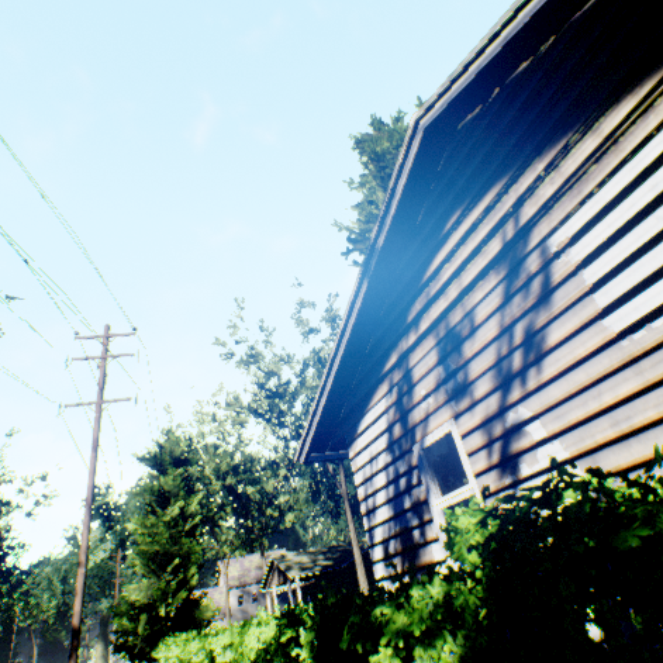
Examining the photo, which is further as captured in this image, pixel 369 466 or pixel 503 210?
pixel 369 466

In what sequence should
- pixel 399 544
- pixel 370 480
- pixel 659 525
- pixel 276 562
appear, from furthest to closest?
pixel 276 562 > pixel 370 480 > pixel 399 544 > pixel 659 525

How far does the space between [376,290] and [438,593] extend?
453cm

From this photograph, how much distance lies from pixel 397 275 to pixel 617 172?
355cm

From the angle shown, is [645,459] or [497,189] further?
[497,189]

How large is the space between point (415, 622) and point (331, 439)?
20.2ft

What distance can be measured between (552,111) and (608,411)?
2869mm

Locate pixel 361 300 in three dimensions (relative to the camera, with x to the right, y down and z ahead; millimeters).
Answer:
(456, -506, 6899)

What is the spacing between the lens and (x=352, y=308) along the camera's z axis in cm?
712

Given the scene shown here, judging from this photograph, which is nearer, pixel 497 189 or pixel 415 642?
pixel 415 642

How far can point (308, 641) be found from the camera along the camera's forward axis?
16.2ft

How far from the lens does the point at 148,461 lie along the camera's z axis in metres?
36.0

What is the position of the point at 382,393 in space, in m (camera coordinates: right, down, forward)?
(0.81, 0.95, 7.33)

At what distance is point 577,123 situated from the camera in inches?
157

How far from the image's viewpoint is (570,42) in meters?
4.03

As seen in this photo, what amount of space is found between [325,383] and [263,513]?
183 ft

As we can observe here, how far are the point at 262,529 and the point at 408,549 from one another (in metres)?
56.5

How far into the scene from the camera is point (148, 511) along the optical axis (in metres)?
35.9

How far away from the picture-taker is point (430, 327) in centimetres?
614

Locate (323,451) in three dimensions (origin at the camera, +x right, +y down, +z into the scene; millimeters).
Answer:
(-166, 2351, 9355)

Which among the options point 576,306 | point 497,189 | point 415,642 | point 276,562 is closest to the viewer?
point 415,642

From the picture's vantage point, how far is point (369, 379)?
25.4ft

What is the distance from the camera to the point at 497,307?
4.98 metres
